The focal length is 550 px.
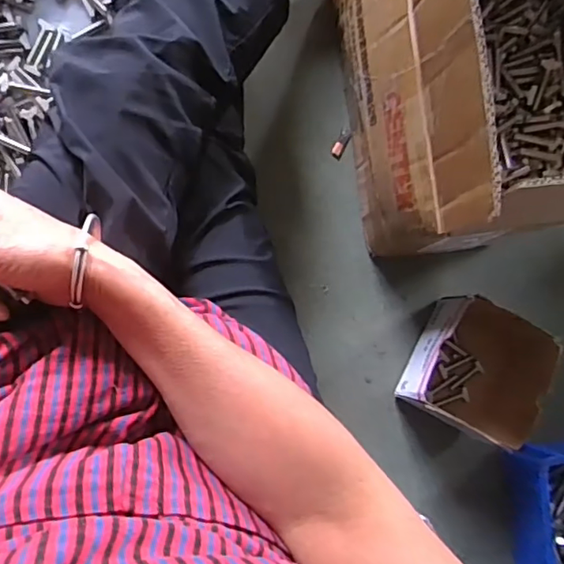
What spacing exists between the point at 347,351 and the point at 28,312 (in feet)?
1.498

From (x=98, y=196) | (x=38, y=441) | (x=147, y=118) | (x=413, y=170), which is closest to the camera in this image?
(x=38, y=441)

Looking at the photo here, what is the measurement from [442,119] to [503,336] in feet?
1.024

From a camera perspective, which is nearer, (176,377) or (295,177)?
(176,377)

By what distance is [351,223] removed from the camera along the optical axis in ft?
2.383

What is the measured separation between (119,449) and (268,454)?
89 millimetres

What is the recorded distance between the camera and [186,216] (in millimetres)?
474

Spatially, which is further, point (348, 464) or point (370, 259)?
point (370, 259)

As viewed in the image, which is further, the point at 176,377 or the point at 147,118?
the point at 147,118

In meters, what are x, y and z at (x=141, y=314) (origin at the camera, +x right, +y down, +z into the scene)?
(-0.086, 0.020, 0.330)

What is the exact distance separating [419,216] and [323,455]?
344mm

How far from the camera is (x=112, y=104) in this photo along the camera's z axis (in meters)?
0.402

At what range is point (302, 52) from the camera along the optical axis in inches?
28.09

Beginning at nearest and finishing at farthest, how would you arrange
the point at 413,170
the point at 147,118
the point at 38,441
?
the point at 38,441
the point at 147,118
the point at 413,170

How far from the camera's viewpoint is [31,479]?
0.965 feet

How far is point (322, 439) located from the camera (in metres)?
0.329

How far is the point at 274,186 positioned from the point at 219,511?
0.480 metres

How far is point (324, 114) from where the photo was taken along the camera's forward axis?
0.723 metres

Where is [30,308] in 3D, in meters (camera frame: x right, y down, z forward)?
(-0.166, 0.017, 0.351)

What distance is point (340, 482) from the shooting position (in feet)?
1.060

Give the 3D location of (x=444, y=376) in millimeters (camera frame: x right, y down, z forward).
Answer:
(213, 126, 743)

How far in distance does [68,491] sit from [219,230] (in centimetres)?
25.5

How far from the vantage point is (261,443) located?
0.322 metres
